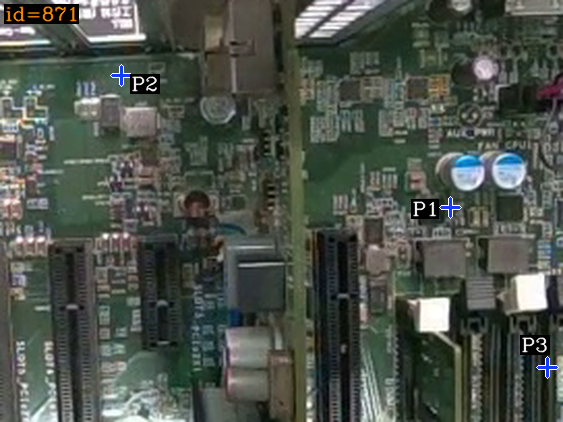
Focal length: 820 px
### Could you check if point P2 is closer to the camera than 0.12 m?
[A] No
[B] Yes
A

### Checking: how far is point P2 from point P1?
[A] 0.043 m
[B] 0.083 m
B

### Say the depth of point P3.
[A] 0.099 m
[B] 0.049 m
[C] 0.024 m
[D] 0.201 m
D

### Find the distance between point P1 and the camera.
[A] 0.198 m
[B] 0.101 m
A

